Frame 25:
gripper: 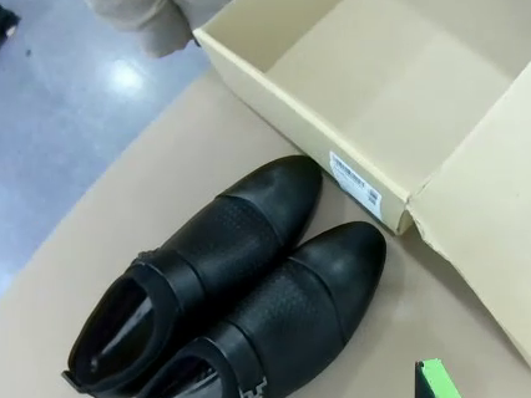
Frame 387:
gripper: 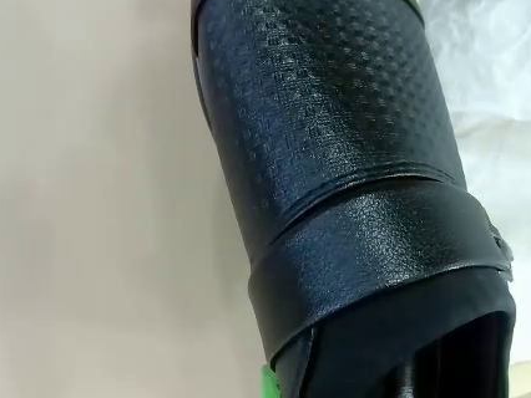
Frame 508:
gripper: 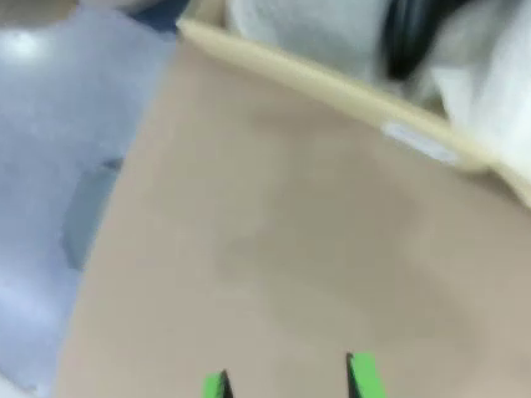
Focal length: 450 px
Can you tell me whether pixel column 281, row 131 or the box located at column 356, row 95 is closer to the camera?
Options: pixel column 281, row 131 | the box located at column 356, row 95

the box located at column 356, row 95

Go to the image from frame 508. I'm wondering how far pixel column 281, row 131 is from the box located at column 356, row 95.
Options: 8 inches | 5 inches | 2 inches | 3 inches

5 inches

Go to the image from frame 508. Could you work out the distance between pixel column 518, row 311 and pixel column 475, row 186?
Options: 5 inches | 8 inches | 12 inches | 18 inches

5 inches

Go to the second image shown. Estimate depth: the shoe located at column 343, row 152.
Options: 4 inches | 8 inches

4 inches

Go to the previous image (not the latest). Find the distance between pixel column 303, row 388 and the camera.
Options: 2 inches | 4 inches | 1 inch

4 inches

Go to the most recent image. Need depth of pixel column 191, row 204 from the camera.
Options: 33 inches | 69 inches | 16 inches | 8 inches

16 inches

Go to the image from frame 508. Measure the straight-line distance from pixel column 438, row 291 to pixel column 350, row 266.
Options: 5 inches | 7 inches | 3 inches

3 inches

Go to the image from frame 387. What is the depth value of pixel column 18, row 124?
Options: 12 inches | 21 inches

12 inches

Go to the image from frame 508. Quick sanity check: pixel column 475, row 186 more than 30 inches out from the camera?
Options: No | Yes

No

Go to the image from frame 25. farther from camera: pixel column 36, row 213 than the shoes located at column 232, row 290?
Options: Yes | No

Yes

